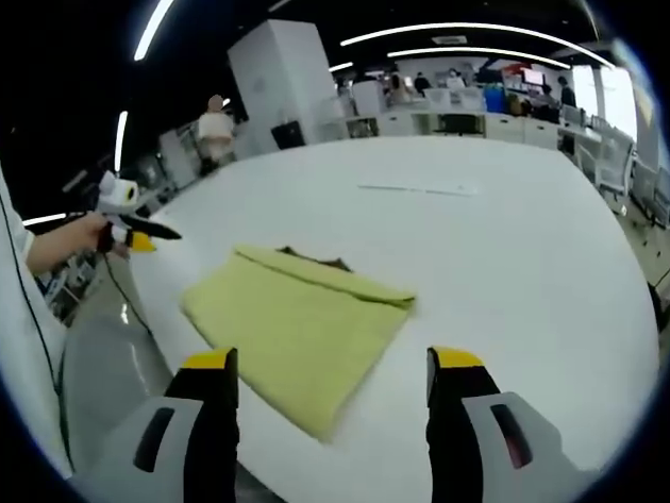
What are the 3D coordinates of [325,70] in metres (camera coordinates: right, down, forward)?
(-0.126, -2.788, 2.656)

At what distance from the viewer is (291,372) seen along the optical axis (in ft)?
0.721

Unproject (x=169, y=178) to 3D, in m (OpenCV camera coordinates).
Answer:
(-5.120, -2.286, 5.357)

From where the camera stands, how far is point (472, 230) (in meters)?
0.327

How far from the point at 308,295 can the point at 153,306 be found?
0.396m

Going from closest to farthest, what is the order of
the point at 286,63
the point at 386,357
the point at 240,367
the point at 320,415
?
the point at 320,415 < the point at 386,357 < the point at 240,367 < the point at 286,63

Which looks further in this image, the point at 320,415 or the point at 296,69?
the point at 296,69

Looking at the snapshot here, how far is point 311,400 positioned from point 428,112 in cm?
243.3

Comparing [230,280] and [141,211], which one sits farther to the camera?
[141,211]

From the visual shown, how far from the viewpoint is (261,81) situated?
7.864 feet

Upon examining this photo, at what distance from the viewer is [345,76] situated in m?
5.634

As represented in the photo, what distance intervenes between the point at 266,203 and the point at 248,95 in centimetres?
317.8

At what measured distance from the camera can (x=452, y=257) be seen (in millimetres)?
295

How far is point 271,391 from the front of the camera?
20.4 cm

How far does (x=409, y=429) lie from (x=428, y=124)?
3.141 meters

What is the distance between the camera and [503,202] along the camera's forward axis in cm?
36.4

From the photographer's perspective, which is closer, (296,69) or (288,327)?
(288,327)

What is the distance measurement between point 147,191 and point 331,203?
6400 mm

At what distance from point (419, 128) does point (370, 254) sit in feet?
8.172

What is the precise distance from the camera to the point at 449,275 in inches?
10.70

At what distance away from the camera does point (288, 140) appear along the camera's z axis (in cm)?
245.6

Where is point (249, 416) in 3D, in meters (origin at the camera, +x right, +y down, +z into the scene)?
(-0.092, 0.179, 0.183)

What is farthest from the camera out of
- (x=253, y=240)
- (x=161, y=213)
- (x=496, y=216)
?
(x=161, y=213)
